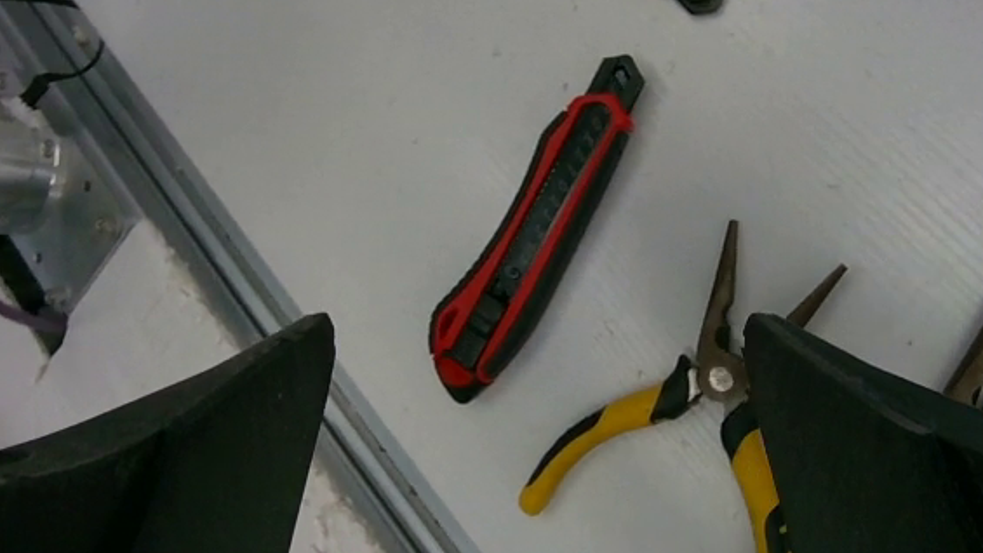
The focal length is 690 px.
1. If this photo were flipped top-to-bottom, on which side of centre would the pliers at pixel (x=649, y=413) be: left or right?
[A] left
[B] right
[B]
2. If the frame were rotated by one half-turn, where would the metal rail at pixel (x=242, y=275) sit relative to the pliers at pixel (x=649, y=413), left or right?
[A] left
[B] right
[B]
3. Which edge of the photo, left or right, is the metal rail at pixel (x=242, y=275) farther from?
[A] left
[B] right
[B]
